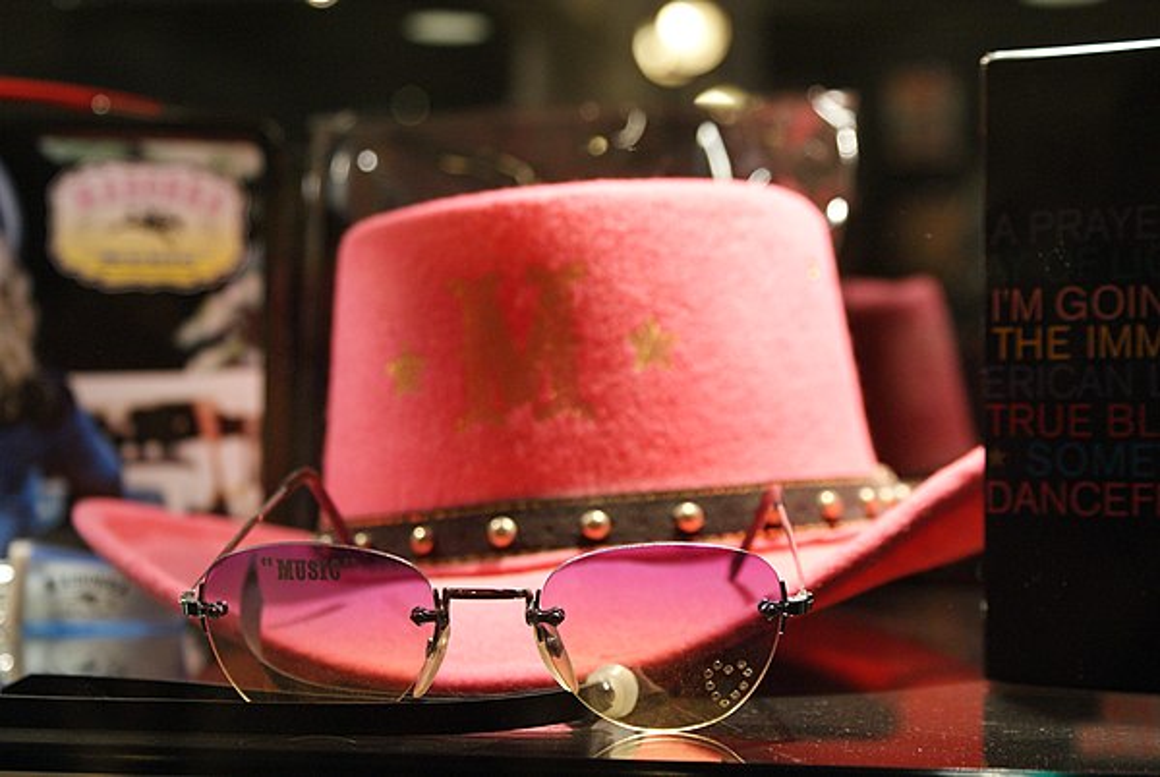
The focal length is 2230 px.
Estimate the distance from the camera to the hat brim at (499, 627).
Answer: Maybe 58.7 centimetres.
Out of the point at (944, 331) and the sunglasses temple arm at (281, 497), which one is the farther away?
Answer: That would be the point at (944, 331).
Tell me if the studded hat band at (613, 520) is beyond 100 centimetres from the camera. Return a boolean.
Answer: False
